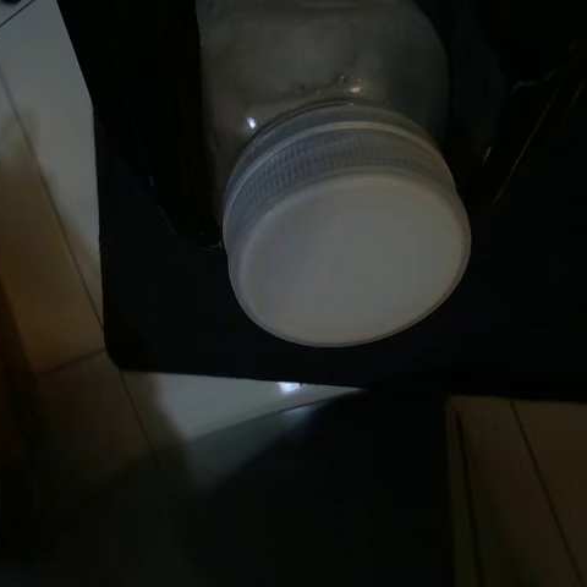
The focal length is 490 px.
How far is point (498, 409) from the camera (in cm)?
69.1
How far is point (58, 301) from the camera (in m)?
0.881
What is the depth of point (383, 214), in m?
0.063
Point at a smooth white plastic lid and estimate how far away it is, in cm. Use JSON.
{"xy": [346, 232], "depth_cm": 6.4}
